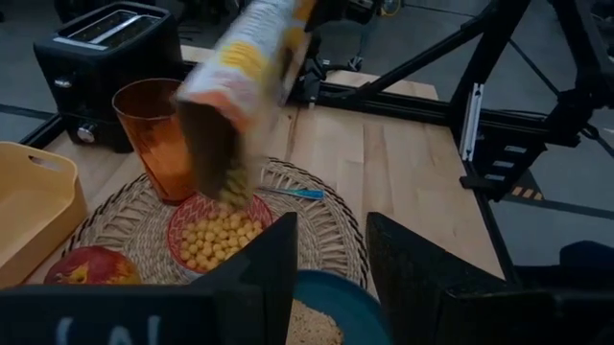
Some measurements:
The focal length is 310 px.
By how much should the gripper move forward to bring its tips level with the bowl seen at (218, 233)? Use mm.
about 215 mm
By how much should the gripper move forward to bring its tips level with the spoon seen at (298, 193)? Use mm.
about 355 mm
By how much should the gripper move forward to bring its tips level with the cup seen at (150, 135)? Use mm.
about 249 mm
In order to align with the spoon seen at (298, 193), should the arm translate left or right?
left
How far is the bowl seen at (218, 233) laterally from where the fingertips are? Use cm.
left: 11.5 cm
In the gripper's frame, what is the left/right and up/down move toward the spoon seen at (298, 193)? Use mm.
left: 28 mm, down: 138 mm
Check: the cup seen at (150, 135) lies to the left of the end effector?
yes
